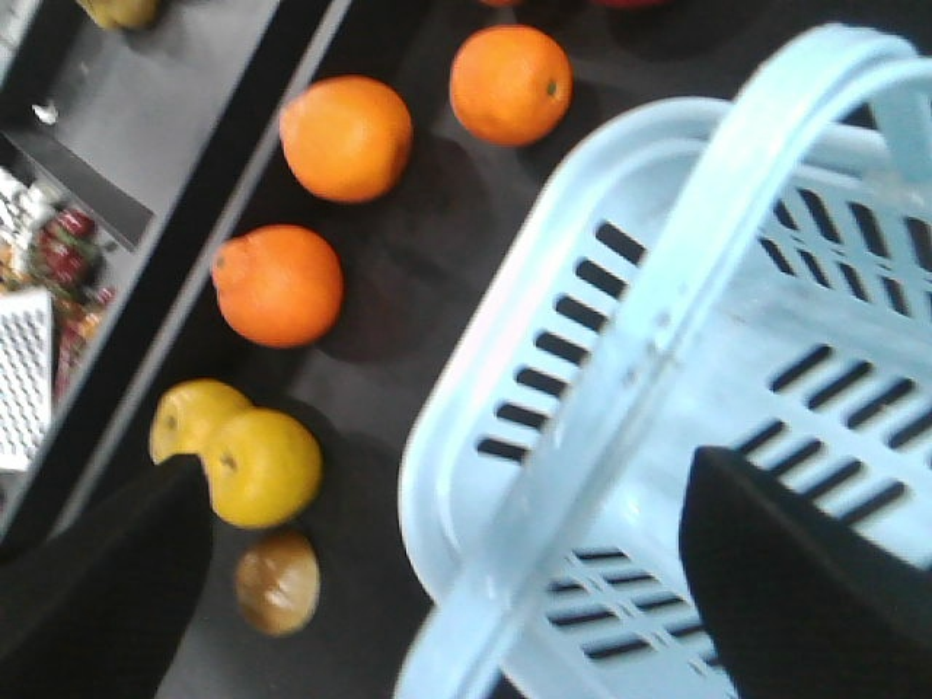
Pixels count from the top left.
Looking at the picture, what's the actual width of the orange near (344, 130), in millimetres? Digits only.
92
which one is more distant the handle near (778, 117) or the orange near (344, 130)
orange
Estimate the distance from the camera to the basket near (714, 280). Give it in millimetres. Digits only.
122
